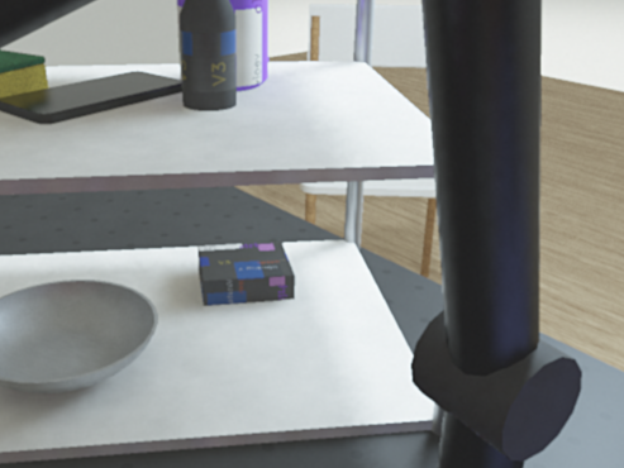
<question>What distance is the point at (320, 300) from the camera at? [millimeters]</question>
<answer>710</answer>
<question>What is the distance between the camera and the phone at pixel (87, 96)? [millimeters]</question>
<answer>569</answer>
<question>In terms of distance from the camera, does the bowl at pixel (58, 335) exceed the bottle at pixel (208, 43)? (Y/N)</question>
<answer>Y</answer>
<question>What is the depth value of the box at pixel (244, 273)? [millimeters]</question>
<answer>696</answer>
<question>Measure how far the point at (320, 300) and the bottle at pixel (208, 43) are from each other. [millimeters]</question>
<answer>276</answer>
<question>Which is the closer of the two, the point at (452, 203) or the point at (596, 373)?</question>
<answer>point at (452, 203)</answer>
